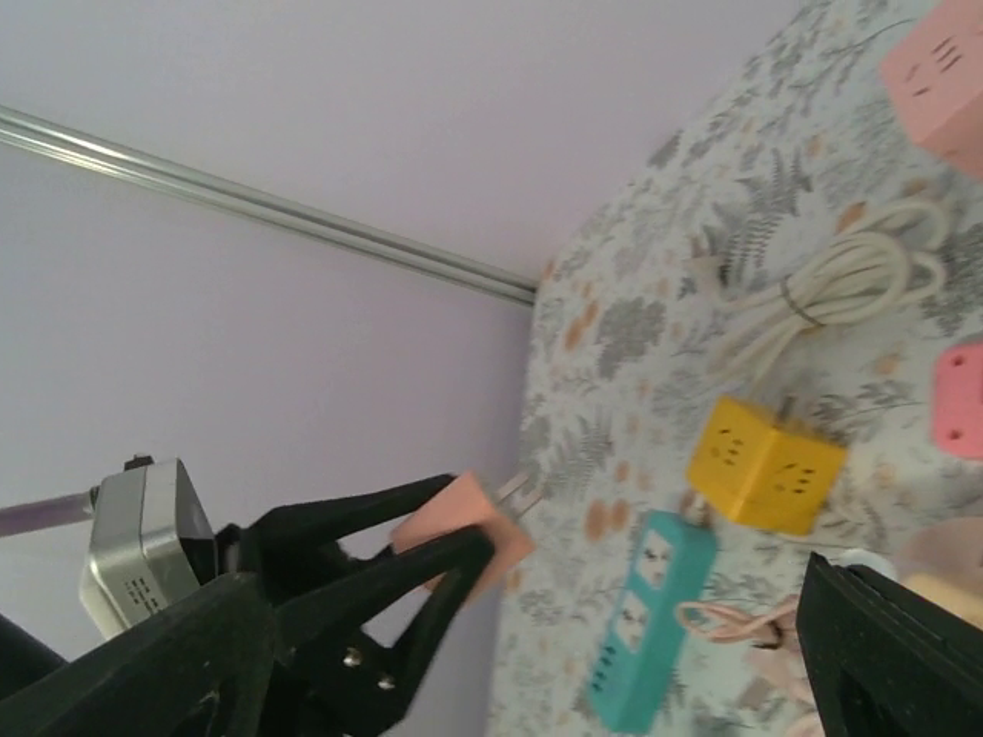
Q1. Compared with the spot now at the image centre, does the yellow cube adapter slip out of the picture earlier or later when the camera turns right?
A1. Later

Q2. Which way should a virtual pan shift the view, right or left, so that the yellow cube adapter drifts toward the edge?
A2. Left

